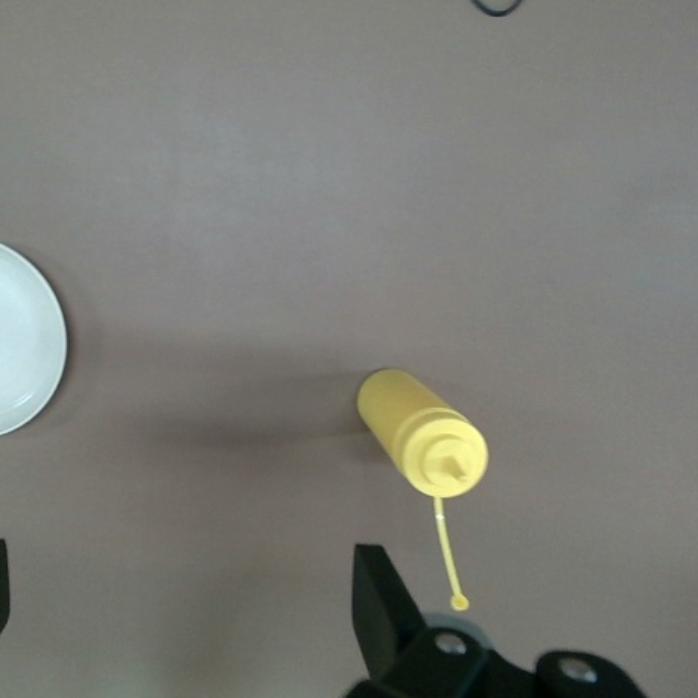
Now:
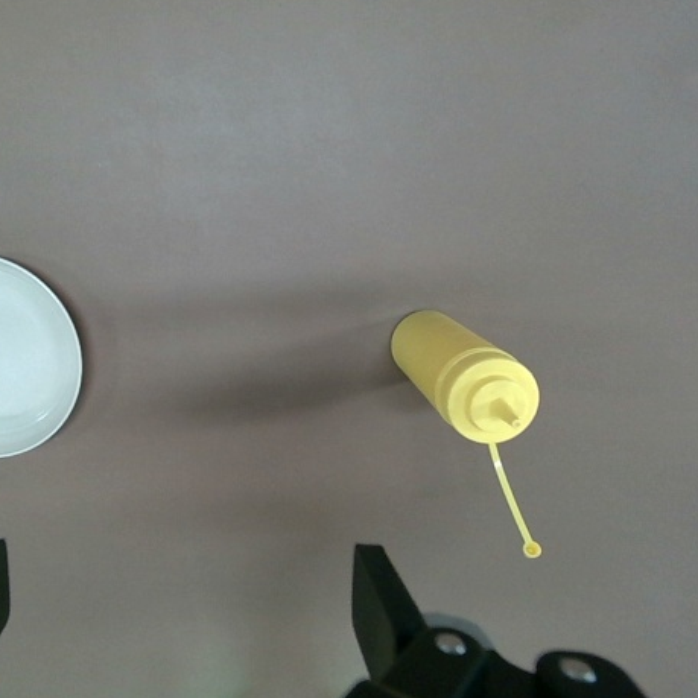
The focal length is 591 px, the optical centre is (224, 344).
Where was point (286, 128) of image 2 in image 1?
[296, 179]
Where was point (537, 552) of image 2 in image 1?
[464, 605]
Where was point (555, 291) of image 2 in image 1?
[513, 372]
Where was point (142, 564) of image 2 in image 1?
[82, 569]
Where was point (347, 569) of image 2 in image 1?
[280, 605]
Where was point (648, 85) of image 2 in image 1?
[617, 205]
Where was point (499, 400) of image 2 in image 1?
[451, 457]
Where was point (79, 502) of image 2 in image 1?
[33, 497]
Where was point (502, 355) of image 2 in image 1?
[459, 417]
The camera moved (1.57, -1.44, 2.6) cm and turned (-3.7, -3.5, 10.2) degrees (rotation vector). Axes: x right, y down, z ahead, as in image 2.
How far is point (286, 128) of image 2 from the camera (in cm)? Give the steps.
In image 1: (296, 179)
Lens distortion: small
With the camera's turn undone = (296, 179) rotated by (3.7, 3.5, -10.2) degrees = (300, 122)
Disparity in x = 300 - 286 = 14 px
Pixels from centre = 300 - 224 = 76 px
Depth = (focal length * move right - pixels from centre * move ahead) / disparity = (591 * 1.57 - 76 * 2.6) / 14 = (927.87 - 197.6) / 14 = 730.27 / 14 = 52.2 cm
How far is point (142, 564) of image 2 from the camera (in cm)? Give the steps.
In image 1: (82, 569)
Lens distortion: small
With the camera's turn undone = (82, 569) rotated by (3.7, 3.5, -10.2) degrees = (159, 542)
Disparity in y = 542 - 564 = -22 px
Pixels from centre = 542 - 344 = 198 px
Depth = (focal length * move down - pixels from centre * move ahead) / disparity = (591 * (-1.44) - 198 * 2.6) / (-22) = (-851.04 - 514.8) / (-22) = -1365.84 / (-22) = 62.1 cm
